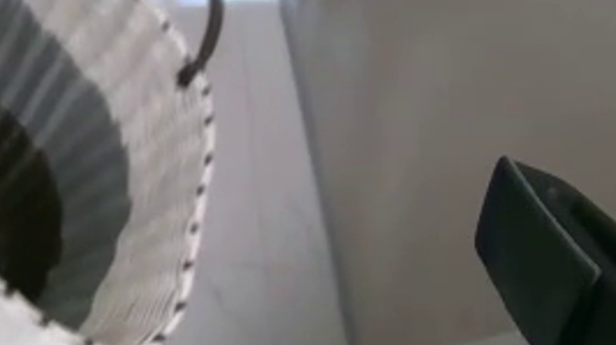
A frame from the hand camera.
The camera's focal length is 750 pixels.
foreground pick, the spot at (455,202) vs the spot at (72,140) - the spot at (72,140)
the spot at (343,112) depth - 1374 millimetres
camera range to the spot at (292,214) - 1295 millimetres
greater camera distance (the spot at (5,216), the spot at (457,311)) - the spot at (457,311)
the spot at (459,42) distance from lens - 1240 millimetres
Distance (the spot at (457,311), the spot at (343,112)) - 411 millimetres
